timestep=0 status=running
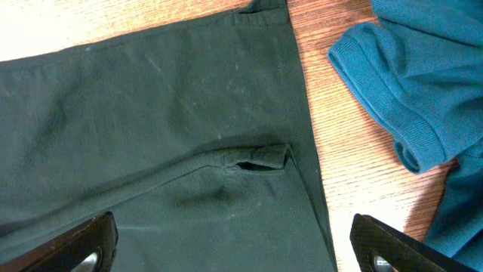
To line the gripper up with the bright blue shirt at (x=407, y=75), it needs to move 12.4 cm right.
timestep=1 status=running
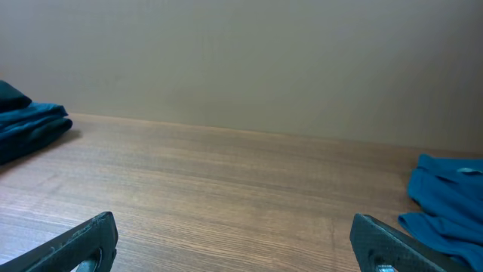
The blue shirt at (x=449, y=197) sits 37.1 cm from the camera.
